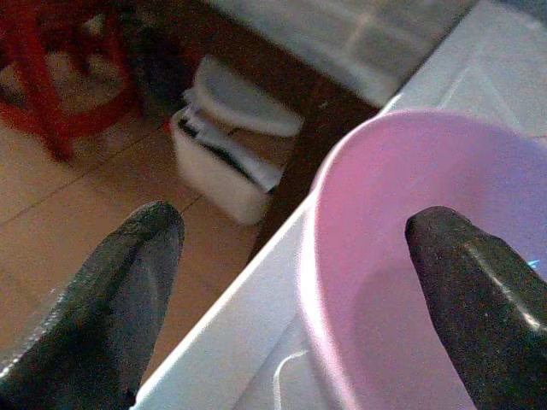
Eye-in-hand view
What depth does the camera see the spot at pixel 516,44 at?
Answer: 369 millimetres.
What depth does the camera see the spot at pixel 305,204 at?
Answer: 161 millimetres.
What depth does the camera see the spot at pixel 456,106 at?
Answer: 259 millimetres.
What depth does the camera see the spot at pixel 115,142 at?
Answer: 1003 millimetres.
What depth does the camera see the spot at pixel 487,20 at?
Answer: 391 millimetres.
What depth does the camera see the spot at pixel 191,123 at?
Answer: 802 millimetres.
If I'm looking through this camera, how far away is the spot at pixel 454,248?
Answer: 77 millimetres.
